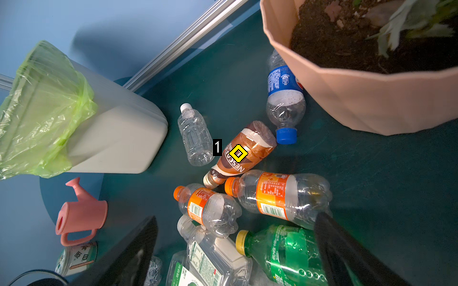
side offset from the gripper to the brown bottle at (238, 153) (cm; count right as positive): 1.7
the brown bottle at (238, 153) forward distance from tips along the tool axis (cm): 16.0
